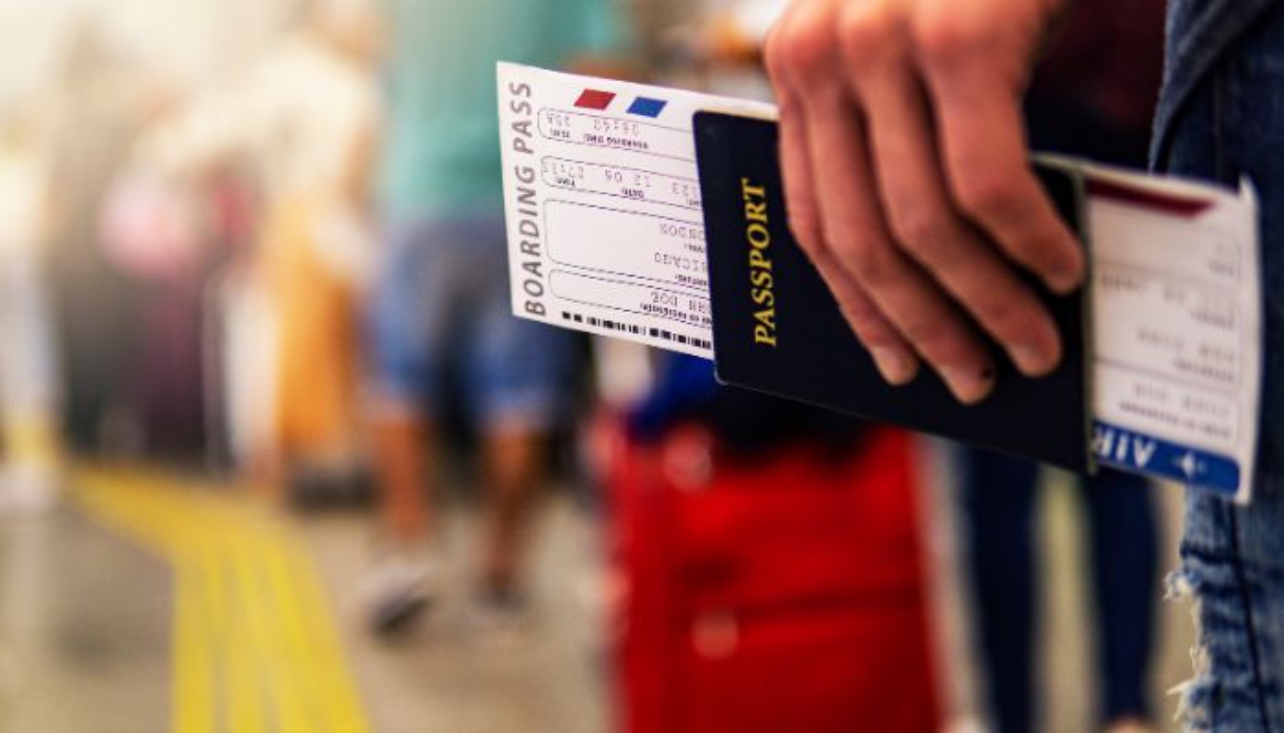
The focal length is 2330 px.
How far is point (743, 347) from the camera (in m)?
0.595
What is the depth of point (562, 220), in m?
0.597
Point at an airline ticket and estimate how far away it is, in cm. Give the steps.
Pixel: (659, 273)
Edge pixels: (505, 175), (1259, 356)
Apparent size = sqrt((1259 - 505)**2 + (356 - 175)**2) = 775 px
Real size ~ 19.4 cm
Distance = focal length * real size / apparent size = 2330 * 19.4 / 775 = 58.3 cm
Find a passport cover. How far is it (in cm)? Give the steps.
Pixel: (831, 343)
Edge pixels: (707, 229), (1088, 460)
Apparent size = sqrt((1088 - 707)**2 + (460 - 229)**2) = 446 px
Real size ~ 11.3 cm
Distance = focal length * real size / apparent size = 2330 * 11.3 / 446 = 59.0 cm
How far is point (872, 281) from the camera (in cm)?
58.3
